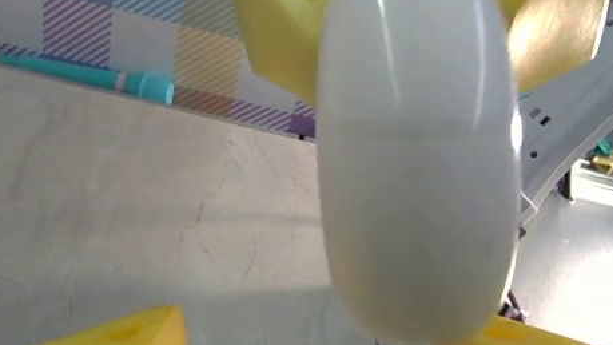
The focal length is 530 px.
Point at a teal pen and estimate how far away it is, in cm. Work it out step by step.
Location: (150, 84)
Endpoints: (25, 55), (173, 91)
Span in pixels = √((173 − 25)² + (91 − 55)²) = 152 px
True span ≈ 20.9 cm
Distance = focal length × true span ÷ span in pixels = 530 × 20.9 ÷ 152 = 72.9 cm
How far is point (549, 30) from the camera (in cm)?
7.8
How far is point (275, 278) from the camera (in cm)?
47.2
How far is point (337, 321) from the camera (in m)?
0.45
